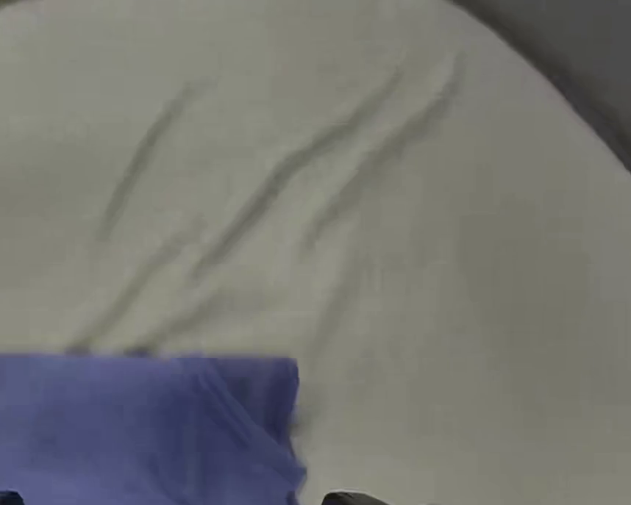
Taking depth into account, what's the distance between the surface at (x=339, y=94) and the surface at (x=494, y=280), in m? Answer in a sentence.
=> The surface at (x=494, y=280) lies at a distance from the surface at (x=339, y=94) of about 0.317 m.
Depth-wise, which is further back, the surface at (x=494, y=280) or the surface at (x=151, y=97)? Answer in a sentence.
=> Comparing the surface at (x=494, y=280) with the surface at (x=151, y=97), the object at greater depth is the surface at (x=151, y=97).
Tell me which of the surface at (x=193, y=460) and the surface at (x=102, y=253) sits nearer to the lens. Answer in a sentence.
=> Of the surface at (x=193, y=460) and the surface at (x=102, y=253), the one in front from the camera's view is the surface at (x=193, y=460).
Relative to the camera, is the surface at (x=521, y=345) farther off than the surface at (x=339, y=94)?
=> No
